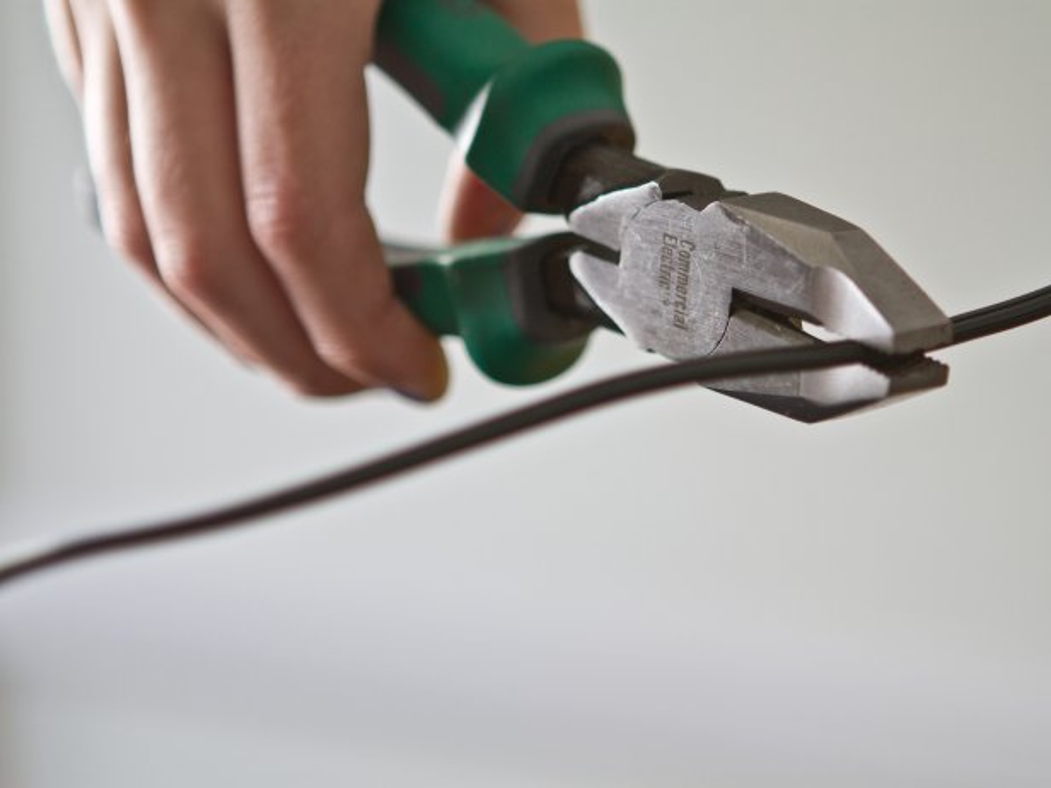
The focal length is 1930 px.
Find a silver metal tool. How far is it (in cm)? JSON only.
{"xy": [758, 289], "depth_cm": 35.8}
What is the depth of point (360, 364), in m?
0.479
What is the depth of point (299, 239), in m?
0.446
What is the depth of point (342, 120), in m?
0.441
